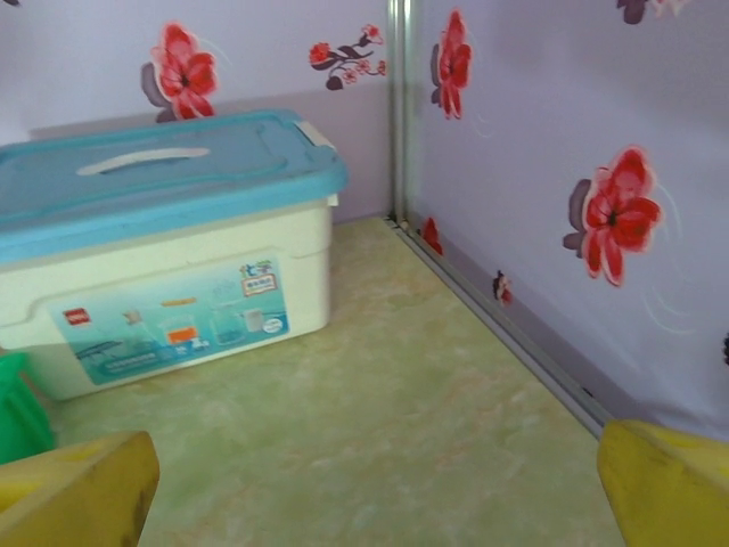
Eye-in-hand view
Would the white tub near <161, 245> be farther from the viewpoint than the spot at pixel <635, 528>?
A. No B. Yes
B. Yes

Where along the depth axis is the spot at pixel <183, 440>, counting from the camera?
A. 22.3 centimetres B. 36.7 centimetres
B. 36.7 centimetres

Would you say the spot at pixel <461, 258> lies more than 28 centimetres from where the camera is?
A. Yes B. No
A. Yes

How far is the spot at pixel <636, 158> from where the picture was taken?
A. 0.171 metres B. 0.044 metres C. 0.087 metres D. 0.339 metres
D. 0.339 metres

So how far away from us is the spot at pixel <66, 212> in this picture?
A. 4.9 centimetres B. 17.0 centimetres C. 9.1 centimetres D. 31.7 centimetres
D. 31.7 centimetres

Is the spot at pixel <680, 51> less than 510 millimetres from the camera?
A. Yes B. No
A. Yes

